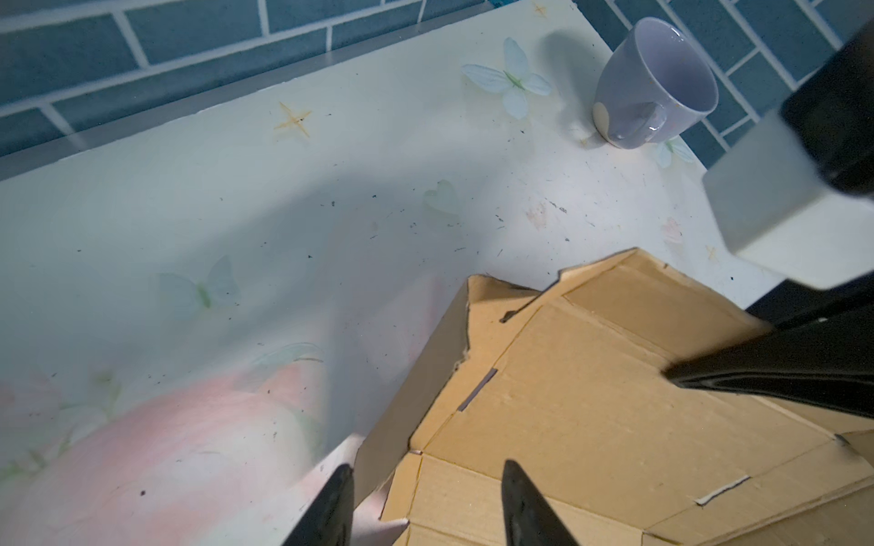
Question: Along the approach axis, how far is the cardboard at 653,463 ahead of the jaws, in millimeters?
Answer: 70 mm

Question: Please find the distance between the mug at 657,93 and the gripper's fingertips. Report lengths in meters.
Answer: 0.390 m

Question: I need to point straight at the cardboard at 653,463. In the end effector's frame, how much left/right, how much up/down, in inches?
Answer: Right: 6.0 in; down: 3.6 in

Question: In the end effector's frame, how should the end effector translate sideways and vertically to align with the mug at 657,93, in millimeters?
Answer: Right: 233 mm; up: 121 mm

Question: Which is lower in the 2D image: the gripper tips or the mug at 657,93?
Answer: The gripper tips

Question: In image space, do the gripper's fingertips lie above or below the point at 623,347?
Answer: Below

